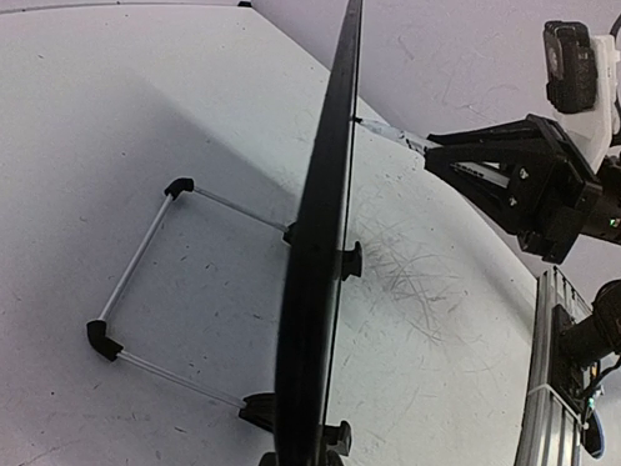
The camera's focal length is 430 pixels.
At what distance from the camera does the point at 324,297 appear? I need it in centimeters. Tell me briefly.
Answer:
Looks like 6 cm.
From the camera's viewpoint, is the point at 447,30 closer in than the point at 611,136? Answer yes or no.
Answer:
No
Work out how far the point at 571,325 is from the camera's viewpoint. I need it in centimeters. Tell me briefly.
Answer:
Roughly 56 cm.
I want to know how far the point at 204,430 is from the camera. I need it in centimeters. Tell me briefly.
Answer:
Estimated at 22 cm.
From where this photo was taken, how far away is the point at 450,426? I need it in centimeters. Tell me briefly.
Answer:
33 cm.
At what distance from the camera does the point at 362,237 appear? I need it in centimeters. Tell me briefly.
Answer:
Depth: 42 cm.
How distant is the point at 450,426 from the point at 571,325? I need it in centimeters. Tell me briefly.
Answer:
Around 36 cm, point to point.
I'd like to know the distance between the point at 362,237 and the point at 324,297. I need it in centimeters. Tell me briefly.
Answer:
Just about 37 cm.
